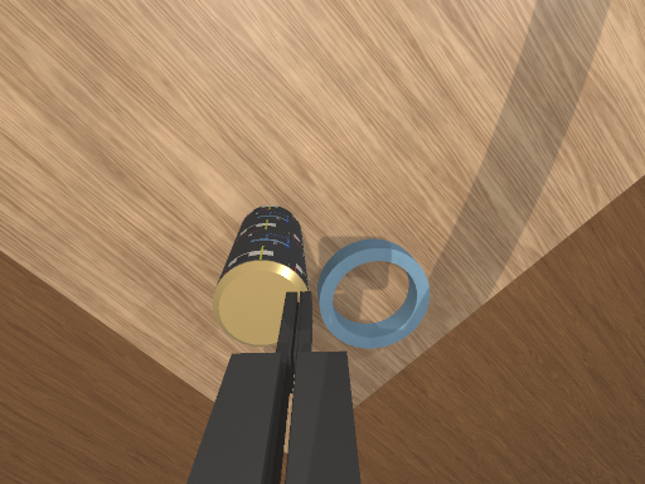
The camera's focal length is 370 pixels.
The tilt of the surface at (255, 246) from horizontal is 90°.
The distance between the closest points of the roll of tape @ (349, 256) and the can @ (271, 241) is 1.2 in.
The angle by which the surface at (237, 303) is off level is 0°.
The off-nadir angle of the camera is 20°.
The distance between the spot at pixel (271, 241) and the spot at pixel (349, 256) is 4.1 in.
